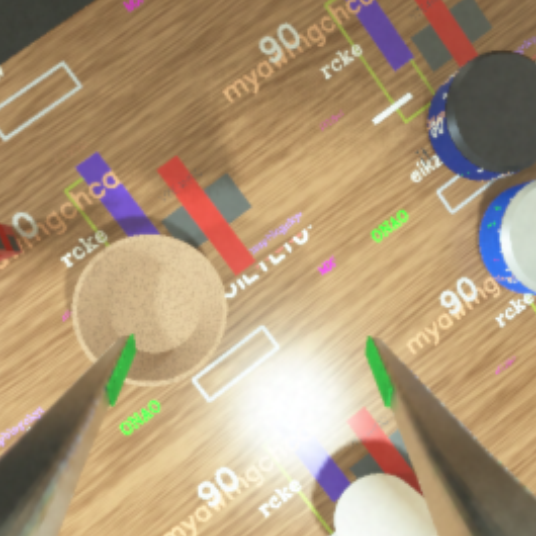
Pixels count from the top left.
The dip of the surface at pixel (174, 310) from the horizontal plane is 0°.
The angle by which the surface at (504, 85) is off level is 0°.
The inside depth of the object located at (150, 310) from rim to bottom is 24 mm.
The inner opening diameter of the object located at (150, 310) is 92 mm.
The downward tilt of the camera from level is 83°.
